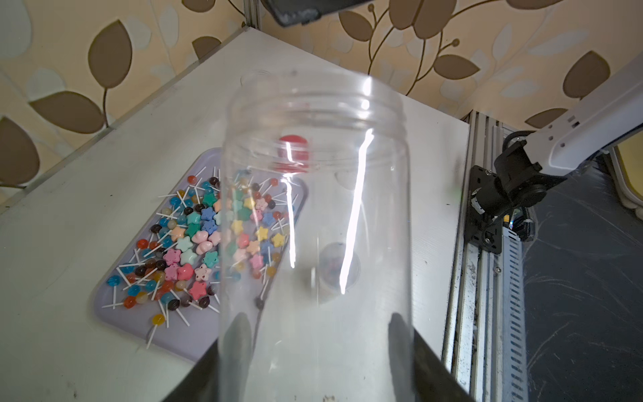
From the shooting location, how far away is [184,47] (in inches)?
22.11

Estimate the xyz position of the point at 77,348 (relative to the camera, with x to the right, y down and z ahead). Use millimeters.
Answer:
(-313, 178, 288)

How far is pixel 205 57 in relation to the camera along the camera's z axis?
61.6cm

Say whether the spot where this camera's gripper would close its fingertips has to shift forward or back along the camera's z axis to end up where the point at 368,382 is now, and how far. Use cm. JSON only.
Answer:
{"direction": "forward", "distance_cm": 4.2}

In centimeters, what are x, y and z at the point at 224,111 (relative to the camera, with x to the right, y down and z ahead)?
(-22.1, -19.2, 51.5)

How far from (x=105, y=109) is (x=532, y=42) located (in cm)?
92.9

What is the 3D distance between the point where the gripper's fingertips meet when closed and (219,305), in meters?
0.286

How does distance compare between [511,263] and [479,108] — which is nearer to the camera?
[511,263]

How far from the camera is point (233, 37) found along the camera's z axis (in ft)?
2.212

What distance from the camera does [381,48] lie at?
2.106 ft

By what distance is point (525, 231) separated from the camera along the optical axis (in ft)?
1.535

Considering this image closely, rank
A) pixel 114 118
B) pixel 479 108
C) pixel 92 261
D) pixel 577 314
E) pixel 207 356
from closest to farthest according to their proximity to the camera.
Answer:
pixel 207 356
pixel 92 261
pixel 577 314
pixel 114 118
pixel 479 108

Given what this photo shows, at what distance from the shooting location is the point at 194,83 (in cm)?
54.5

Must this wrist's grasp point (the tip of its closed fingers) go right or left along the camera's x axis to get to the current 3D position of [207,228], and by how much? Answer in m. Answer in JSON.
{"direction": "left", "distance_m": 0.187}

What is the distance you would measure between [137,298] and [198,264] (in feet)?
0.273

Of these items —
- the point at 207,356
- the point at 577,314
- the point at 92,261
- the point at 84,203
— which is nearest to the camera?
the point at 207,356

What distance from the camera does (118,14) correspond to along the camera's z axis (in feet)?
1.367

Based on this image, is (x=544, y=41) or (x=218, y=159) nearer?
(x=218, y=159)

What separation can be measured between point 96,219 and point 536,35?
3.046 ft

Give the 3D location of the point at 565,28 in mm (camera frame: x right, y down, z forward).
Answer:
(512, -336, 468)

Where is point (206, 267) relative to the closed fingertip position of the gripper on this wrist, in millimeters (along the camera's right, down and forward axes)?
(-176, 46, 250)

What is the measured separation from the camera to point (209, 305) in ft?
1.073

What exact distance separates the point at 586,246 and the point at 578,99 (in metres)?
0.332

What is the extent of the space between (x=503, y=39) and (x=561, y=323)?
1.859ft

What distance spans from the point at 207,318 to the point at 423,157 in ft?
1.725

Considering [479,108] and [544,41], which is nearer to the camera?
[544,41]

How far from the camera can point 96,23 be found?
39.4 cm
